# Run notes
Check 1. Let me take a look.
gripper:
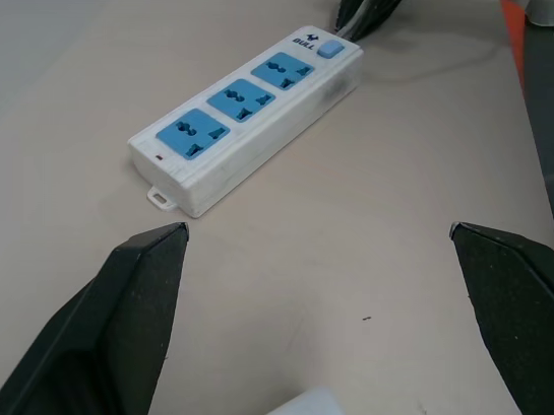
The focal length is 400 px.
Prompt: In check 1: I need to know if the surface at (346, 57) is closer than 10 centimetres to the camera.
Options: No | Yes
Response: No

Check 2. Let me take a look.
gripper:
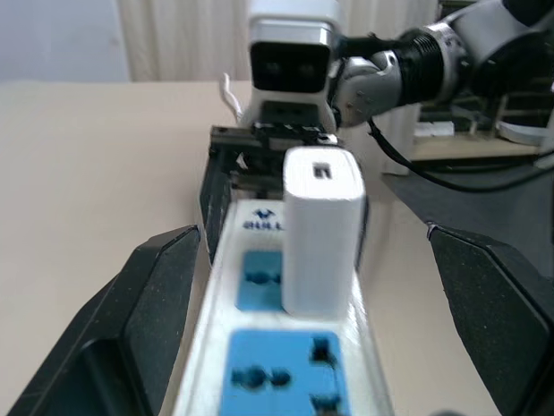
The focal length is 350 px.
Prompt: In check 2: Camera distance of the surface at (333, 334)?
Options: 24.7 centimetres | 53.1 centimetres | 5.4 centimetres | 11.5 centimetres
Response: 11.5 centimetres

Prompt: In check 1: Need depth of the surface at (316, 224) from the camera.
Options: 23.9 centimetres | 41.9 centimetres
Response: 23.9 centimetres

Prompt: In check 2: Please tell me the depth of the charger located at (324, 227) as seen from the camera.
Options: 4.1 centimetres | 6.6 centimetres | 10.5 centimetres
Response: 10.5 centimetres

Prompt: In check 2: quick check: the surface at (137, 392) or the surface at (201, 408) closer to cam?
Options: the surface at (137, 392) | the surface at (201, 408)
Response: the surface at (137, 392)

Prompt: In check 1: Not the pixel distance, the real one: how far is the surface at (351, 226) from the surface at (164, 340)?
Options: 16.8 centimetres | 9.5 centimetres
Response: 16.8 centimetres

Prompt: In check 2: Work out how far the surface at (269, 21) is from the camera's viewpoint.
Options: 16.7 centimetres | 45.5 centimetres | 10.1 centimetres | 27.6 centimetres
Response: 16.7 centimetres

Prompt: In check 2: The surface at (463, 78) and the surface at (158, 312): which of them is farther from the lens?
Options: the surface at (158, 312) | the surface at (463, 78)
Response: the surface at (463, 78)

